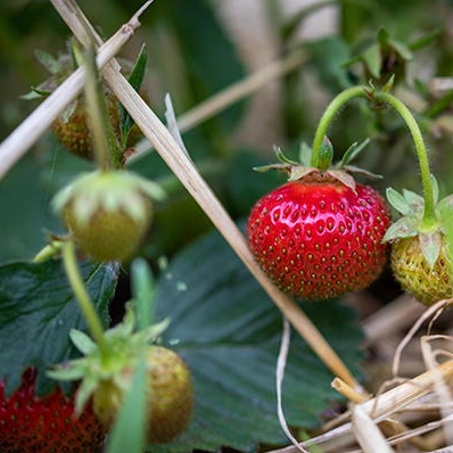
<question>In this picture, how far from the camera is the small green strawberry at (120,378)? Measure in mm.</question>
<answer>135</answer>
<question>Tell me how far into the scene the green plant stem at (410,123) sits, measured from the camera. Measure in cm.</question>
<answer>16.3</answer>
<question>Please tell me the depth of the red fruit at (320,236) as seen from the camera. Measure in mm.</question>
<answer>165</answer>
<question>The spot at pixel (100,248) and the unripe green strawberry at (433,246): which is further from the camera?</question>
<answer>unripe green strawberry at (433,246)</answer>
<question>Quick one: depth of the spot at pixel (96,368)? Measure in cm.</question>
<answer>13.7</answer>
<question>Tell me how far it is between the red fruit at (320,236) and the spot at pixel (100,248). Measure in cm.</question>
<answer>4.8</answer>
